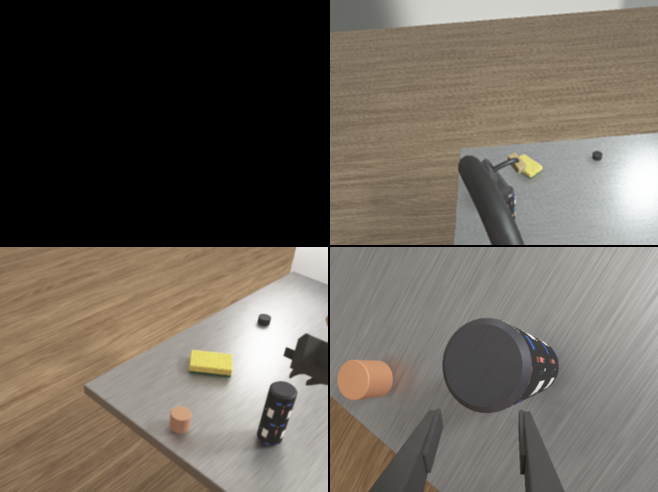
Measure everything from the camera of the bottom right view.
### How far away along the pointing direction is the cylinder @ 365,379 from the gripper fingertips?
6.3 in

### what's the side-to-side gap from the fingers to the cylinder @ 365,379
5.4 in to the left

